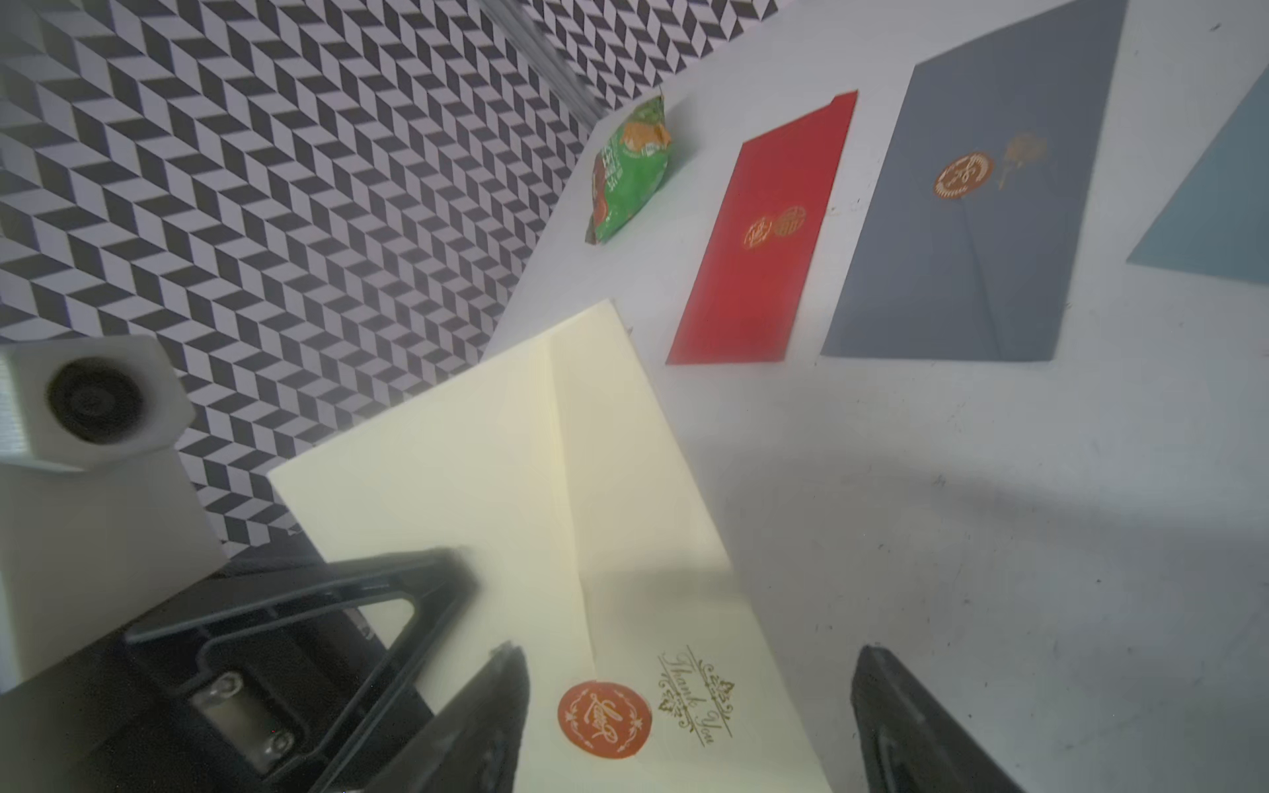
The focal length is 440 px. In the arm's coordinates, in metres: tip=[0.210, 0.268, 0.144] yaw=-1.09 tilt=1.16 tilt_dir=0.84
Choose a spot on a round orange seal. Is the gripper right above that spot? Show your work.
Round orange seal: pixel (605, 717)
Where the gripper would land: (738, 675)
Offset right in the image ≈ -0.041 m
Offset up in the image ≈ -0.010 m
Image right, in the arm's axes = (cos(yaw), sin(yaw)) = (cos(-1.09), sin(-1.09)) = (0.462, -0.887)
Image up, in the arm's axes = (-sin(yaw), cos(yaw)) = (0.887, 0.462)
Move = offset right × image right + offset up × image up = -0.041 × (0.462, -0.887) + (-0.010) × (0.887, 0.462) = (-0.028, 0.032) m
New position = tip + move = (0.210, 0.268) + (-0.028, 0.032) = (0.182, 0.300) m
Length of the move = √((-0.028)² + 0.032²) = 0.043 m
Lined up (within 0.02 m)? 0.043 ≥ 0.02, so no
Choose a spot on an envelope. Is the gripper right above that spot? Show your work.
Envelope: pixel (526, 466)
Where the gripper would land: (738, 675)
Offset right in the image ≈ -0.029 m
Offset up in the image ≈ 0.042 m
Image right, in the arm's axes = (cos(yaw), sin(yaw)) = (cos(-1.09), sin(-1.09)) = (0.462, -0.887)
Image up, in the arm's axes = (-sin(yaw), cos(yaw)) = (0.887, 0.462)
Move = offset right × image right + offset up × image up = -0.029 × (0.462, -0.887) + 0.042 × (0.887, 0.462) = (0.024, 0.045) m
New position = tip + move = (0.210, 0.268) + (0.024, 0.045) = (0.234, 0.313) m
Length of the move = √(0.024² + 0.045²) = 0.051 m
Lined up (within 0.02 m)? 0.051 ≥ 0.02, so no
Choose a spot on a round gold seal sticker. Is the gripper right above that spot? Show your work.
Round gold seal sticker: pixel (962, 177)
Where the gripper would land: (738, 675)
Offset right in the image ≈ 0.106 m
Offset up in the image ≈ 0.231 m
Image right, in the arm's axes = (cos(yaw), sin(yaw)) = (cos(-1.09), sin(-1.09)) = (0.462, -0.887)
Image up, in the arm's axes = (-sin(yaw), cos(yaw)) = (0.887, 0.462)
Move = offset right × image right + offset up × image up = 0.106 × (0.462, -0.887) + 0.231 × (0.887, 0.462) = (0.254, 0.013) m
New position = tip + move = (0.210, 0.268) + (0.254, 0.013) = (0.464, 0.281) m
Length of the move = √(0.254² + 0.013²) = 0.254 m
Lined up (within 0.02 m)? 0.254 ≥ 0.02, so no
